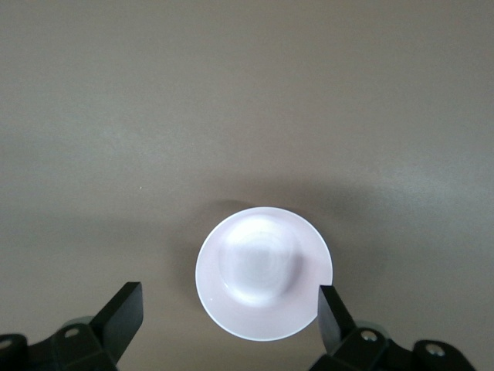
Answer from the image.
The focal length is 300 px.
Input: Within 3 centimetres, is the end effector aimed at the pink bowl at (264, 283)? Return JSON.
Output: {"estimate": false}
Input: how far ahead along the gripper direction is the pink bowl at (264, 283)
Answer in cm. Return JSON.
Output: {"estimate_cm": 13.1}
